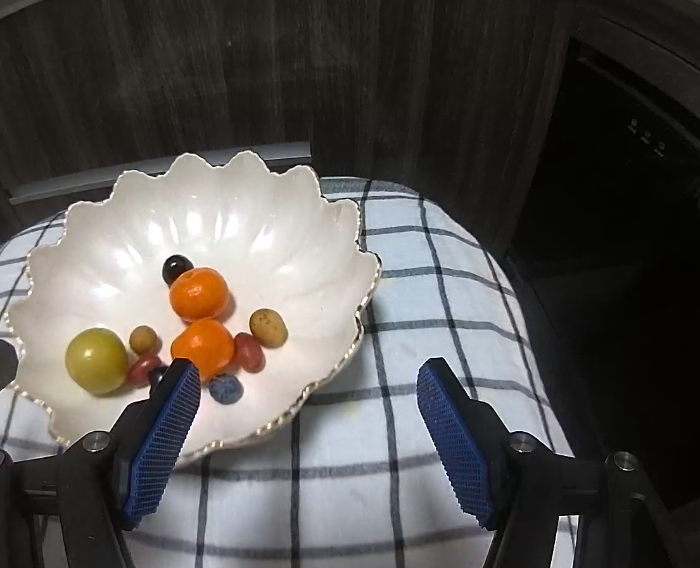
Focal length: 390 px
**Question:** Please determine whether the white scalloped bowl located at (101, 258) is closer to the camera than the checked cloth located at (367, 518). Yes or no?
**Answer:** no

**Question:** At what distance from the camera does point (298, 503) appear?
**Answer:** 8.4in

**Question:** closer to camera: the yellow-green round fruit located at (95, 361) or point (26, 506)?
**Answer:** point (26, 506)

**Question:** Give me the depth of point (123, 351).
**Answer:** 9.2in

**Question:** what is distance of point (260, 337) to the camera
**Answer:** 10.7in

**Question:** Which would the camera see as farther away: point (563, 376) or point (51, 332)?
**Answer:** point (563, 376)

